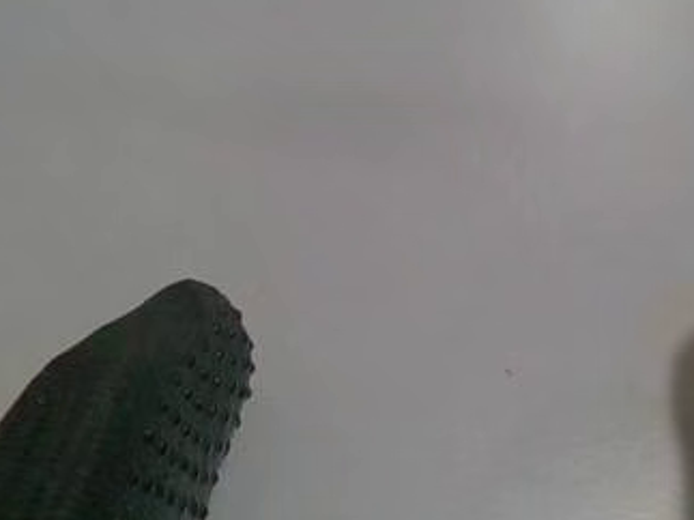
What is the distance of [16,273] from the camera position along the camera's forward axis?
0.12 meters

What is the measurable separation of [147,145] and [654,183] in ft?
0.25

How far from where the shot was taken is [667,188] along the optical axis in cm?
12.3

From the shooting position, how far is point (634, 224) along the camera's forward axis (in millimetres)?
120

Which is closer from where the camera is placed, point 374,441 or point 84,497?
point 84,497

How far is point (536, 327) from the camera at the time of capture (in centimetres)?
11.3

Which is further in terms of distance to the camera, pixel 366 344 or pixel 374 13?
pixel 374 13

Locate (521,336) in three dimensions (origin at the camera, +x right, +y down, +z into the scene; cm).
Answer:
(2.3, 1.0, 11.2)

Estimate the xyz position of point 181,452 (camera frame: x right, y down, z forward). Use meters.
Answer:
(-0.015, 0.017, 0.081)

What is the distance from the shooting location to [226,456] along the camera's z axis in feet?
0.35

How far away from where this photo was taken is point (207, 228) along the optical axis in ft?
0.41

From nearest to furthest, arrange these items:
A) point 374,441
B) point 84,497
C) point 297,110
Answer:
point 84,497 → point 374,441 → point 297,110

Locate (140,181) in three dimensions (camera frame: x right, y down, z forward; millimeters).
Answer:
(-30, -12, 132)

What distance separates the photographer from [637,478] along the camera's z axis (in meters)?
0.10

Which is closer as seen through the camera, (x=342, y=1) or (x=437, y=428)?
(x=437, y=428)

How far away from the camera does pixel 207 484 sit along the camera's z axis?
0.09m

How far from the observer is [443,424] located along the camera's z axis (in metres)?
0.11

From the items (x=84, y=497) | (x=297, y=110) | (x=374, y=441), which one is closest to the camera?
(x=84, y=497)

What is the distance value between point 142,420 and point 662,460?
0.205 ft

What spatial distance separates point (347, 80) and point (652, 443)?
73 millimetres

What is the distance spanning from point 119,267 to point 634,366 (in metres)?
0.07
